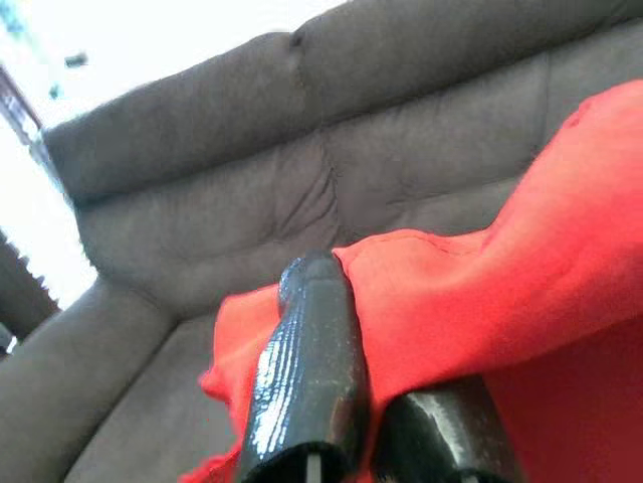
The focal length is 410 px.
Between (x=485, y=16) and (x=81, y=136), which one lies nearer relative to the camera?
(x=485, y=16)

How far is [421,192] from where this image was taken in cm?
79.5

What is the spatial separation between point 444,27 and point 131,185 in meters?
0.736

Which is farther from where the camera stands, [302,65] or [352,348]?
[302,65]

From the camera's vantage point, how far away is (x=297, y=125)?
0.848 metres

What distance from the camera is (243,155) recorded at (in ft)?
2.908

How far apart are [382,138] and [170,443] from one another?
0.640 metres

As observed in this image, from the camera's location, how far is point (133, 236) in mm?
942

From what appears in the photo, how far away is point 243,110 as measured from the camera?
0.831 meters

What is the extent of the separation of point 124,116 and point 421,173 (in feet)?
2.107

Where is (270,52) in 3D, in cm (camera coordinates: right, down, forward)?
(-10.7, -37.1, 80.6)

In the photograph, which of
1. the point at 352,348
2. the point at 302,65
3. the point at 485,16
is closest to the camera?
the point at 352,348

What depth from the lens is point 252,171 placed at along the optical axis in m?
0.882

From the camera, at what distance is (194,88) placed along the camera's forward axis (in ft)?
2.739

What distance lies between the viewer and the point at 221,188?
0.895 m

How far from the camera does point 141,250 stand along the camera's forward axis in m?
0.941

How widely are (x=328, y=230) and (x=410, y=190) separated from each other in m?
0.191

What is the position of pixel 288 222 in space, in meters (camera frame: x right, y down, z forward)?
(-0.077, -0.037, 0.877)

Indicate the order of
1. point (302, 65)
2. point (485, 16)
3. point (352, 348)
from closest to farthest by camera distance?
point (352, 348) → point (485, 16) → point (302, 65)

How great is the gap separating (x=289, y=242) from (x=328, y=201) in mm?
119

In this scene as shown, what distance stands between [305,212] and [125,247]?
0.439 meters

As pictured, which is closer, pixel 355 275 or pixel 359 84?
pixel 355 275

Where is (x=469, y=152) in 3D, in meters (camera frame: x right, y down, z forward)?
(0.269, -0.162, 0.754)
